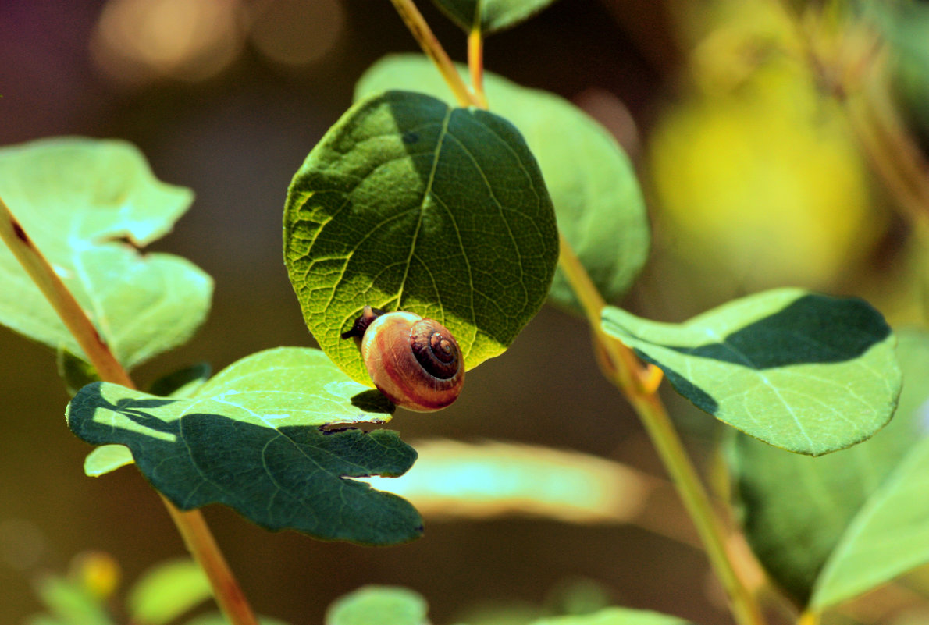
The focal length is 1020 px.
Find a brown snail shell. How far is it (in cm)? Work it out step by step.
Pixel: (411, 359)
Edges: (360, 317), (457, 397)
Apparent size = sqrt((457 - 360)^2 + (397 - 317)^2) = 126 px
True size: about 1.9 cm
Depth = focal length * true size / apparent size = 1020 * 1.9 / 126 = 15.4 cm
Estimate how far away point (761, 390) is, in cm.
14.7
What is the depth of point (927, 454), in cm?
22.0
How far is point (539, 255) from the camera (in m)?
0.139
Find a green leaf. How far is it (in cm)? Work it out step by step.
Pixel: (265, 445)
Edges: (72, 403), (401, 473)
Apparent size = sqrt((401 - 72)^2 + (473 - 403)^2) = 336 px
True size: about 4.2 cm
Depth = focal length * true size / apparent size = 1020 * 4.2 / 336 = 12.8 cm
